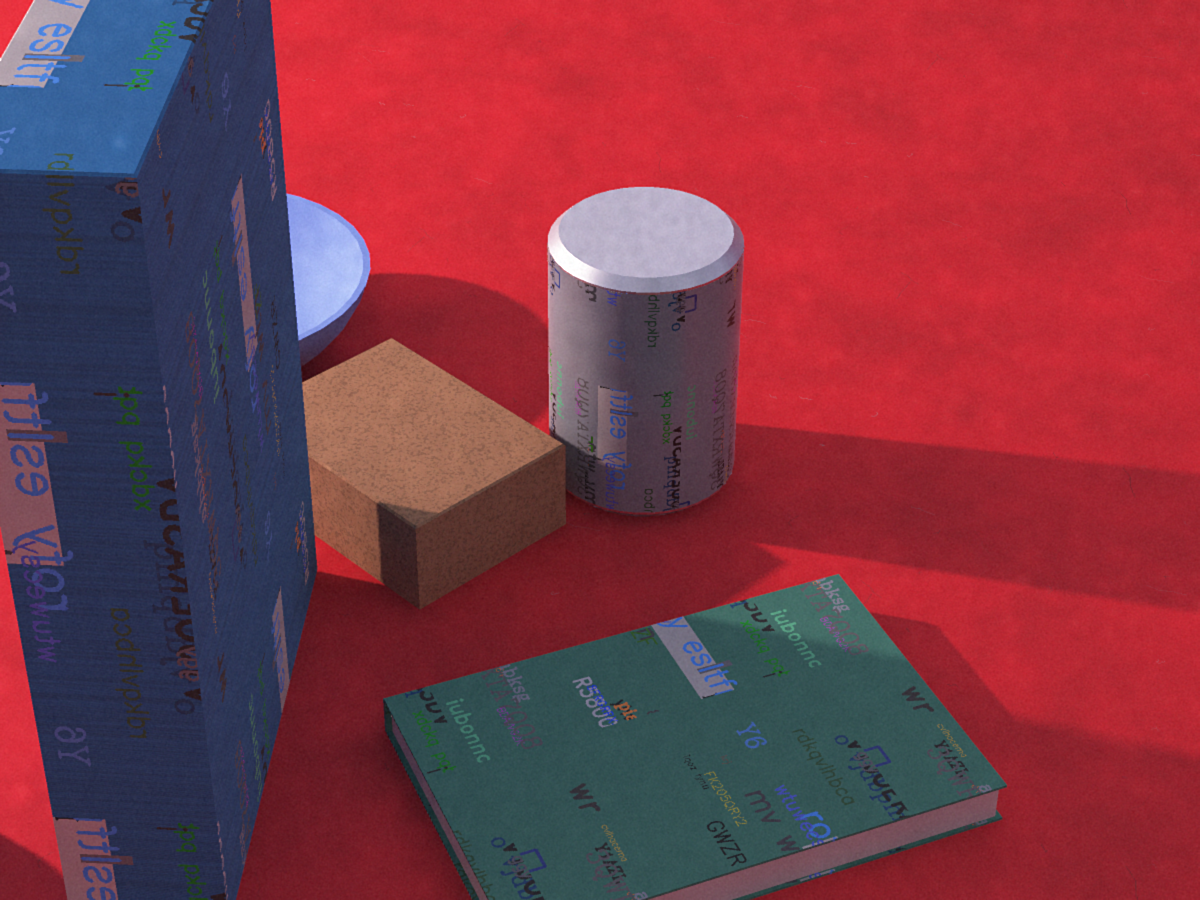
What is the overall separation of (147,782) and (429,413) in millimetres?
239

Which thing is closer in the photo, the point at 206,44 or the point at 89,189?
the point at 89,189

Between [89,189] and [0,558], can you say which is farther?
[0,558]

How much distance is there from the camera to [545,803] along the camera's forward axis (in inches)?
30.98

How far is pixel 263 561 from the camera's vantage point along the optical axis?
797 millimetres

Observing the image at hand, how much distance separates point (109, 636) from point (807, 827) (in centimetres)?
23.6

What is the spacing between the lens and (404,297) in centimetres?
106.6

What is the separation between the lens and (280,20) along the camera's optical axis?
1288 millimetres

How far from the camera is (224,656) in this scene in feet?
2.42

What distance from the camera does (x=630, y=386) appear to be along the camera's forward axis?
897mm

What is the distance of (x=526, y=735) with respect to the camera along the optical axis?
81.3 cm

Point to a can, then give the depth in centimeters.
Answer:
(644, 348), 88.6 centimeters

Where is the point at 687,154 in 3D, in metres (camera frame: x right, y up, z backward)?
(0.043, 0.145, -1.172)

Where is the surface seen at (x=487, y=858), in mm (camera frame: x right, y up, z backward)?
(-36, -131, -767)

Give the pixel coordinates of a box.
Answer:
[424, 473]

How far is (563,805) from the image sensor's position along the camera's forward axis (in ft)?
2.58

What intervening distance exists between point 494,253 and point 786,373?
16.0cm

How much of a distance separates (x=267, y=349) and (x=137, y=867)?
172 mm

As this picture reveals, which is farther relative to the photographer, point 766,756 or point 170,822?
point 766,756
